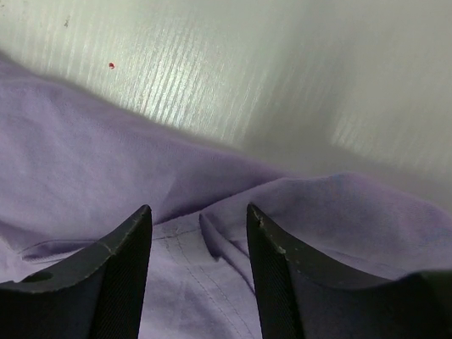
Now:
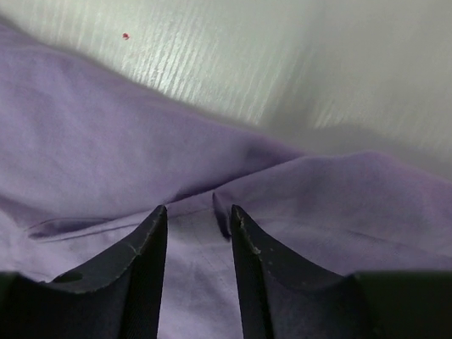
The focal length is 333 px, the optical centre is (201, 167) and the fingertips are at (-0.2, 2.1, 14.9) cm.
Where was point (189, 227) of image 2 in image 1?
[178, 247]
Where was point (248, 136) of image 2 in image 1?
[229, 157]
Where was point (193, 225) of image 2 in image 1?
[181, 245]
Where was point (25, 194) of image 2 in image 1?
[19, 218]
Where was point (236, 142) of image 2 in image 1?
[218, 163]
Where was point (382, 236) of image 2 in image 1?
[361, 256]
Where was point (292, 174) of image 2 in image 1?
[274, 194]
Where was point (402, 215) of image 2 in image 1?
[379, 235]
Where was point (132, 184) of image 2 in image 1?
[121, 206]
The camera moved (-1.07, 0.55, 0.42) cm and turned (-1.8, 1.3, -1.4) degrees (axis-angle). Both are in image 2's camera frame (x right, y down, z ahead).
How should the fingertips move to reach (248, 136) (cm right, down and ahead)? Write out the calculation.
Match in image 1: (229, 157)
Lens distortion: small
Corrected for the turn = (229, 157) rotated by (1.8, -1.3, 1.4) degrees = (222, 147)
Shift in x = 222 - 248 = -26 px
Pixels from centre = 222 - 201 = 21 px
Depth = (focal length * move right - pixels from centre * move ahead) / shift = (333 * (-1.07) - 21 * 0.42) / (-26) = (-356.31 - 8.82) / (-26) = -365.13 / (-26) = 14.0 cm
Right of the camera = (x - centre x) * depth / focal length = (248 - 201) * 14.0 / 333 = 2.0 cm
Down from the camera = (y - centre y) * depth / focal length = (136 - 167) * 14.0 / 333 = -1.3 cm
Offset = (right, down, depth) - fingertips = (2.0, -1.3, 14.0) - (-0.2, 2.1, 14.9) = (2.2, -3.4, -0.9) cm
Is that point where the fingertips would close? no
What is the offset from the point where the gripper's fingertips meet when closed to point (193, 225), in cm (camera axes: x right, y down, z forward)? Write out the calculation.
Match in image 1: (181, 245)
Lens distortion: small
Corrected for the turn = (181, 245) rotated by (1.8, -1.3, 1.4) degrees = (172, 234)
Shift in x = 172 - 193 = -21 px
Pixels from centre = 172 - 201 = -29 px
Depth = (focal length * move right - pixels from centre * move ahead) / shift = (333 * (-1.07) - (-29) * 0.42) / (-21) = (-356.31 - (-12.18)) / (-21) = -344.13 / (-21) = 16.4 cm
Right of the camera = (x - centre x) * depth / focal length = (193 - 201) * 16.4 / 333 = -0.4 cm
Down from the camera = (y - centre y) * depth / focal length = (225 - 167) * 16.4 / 333 = 2.9 cm
Offset = (right, down, depth) - fingertips = (-0.4, 2.9, 16.4) - (-0.2, 2.1, 14.9) = (-0.2, 0.8, 1.5) cm
Is that point where the fingertips would close? maybe
